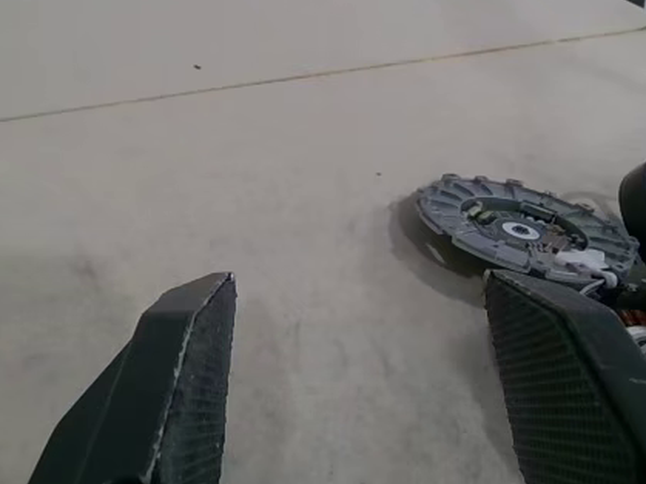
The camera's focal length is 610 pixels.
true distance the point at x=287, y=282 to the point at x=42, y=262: 7.8 centimeters
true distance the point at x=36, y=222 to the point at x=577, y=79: 37.1 centimeters
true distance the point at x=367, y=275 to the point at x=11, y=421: 12.2 centimeters
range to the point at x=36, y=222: 19.6 centimeters
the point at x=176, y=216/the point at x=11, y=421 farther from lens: the point at x=176, y=216
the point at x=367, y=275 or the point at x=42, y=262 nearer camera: the point at x=42, y=262
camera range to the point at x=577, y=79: 42.4 centimeters
